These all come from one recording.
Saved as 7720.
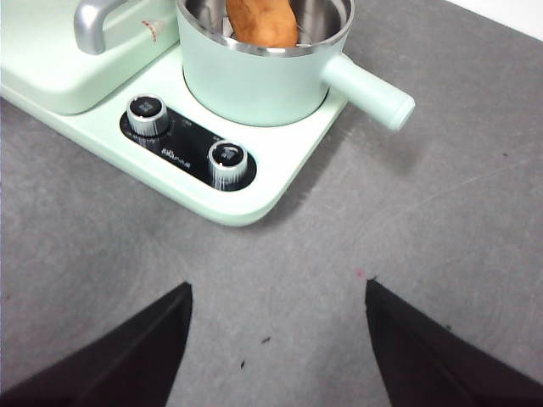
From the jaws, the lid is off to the left as seen in the photo.
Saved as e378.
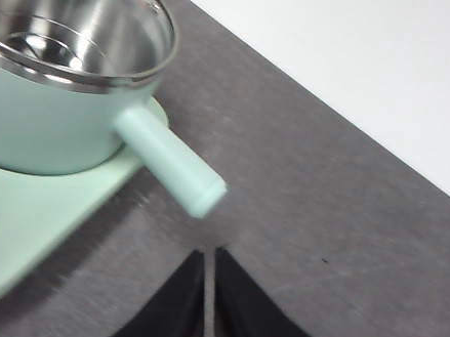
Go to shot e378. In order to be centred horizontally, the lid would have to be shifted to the right.
